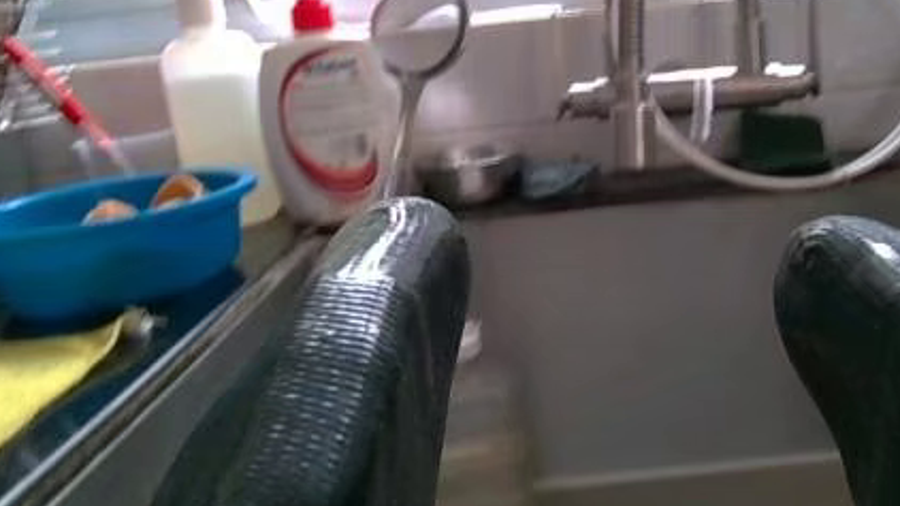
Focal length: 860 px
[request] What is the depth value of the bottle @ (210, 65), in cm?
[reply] 60.8 cm
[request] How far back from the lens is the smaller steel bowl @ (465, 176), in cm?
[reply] 61.5 cm
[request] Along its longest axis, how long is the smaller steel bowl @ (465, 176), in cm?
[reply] 7.1 cm
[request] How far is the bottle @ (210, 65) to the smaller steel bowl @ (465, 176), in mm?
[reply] 198 mm
